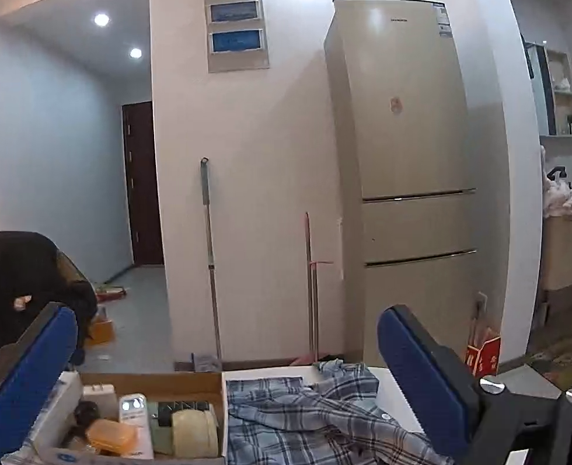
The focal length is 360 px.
Distance of the white remote at pixel (132, 409) from camera < 0.2 metres? Answer yes or no. -> no
Compared with the dark chair at pixel (14, 279), is the shallow cardboard box at pixel (132, 460) closer to the camera? Answer yes or no. -> yes
Looking at this photo, what's the depth of the mop at pixel (208, 255)? Roughly is fine. -> 1.8 metres
From where the camera is, is the beige fridge at pixel (400, 186) the more distant one compared to the pale tape roll at pixel (195, 433)? Answer yes or no. -> yes
Of the orange case at pixel (111, 436) and the spot at pixel (21, 127), which has the smaller depth? -> the orange case at pixel (111, 436)
is the broom at pixel (310, 285) more distant from the lens than the spot at pixel (86, 182)
Answer yes or no. -> no
Identify the one closer to the camera: the spot at pixel (478, 128) or the spot at pixel (59, 142). -> the spot at pixel (478, 128)
Which is farther away in this picture, the spot at pixel (194, 76) or the spot at pixel (372, 388)? -> the spot at pixel (194, 76)
